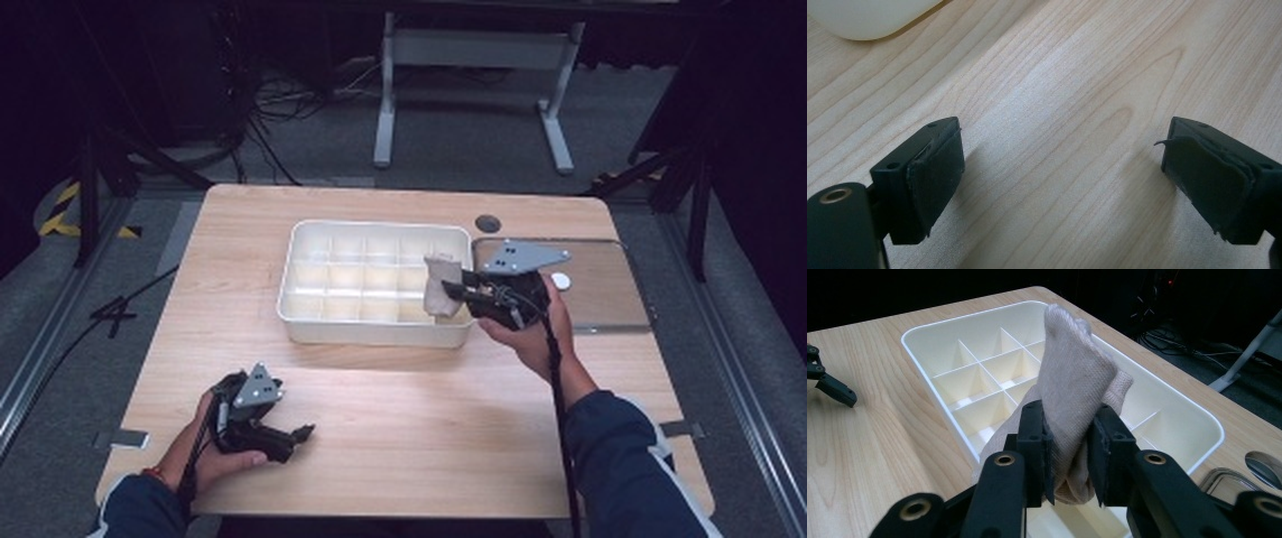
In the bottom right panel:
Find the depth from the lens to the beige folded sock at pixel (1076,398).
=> 88mm
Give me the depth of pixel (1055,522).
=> 216mm
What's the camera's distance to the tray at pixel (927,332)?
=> 285mm
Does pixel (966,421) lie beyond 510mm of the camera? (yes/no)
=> No
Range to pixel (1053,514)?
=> 221mm
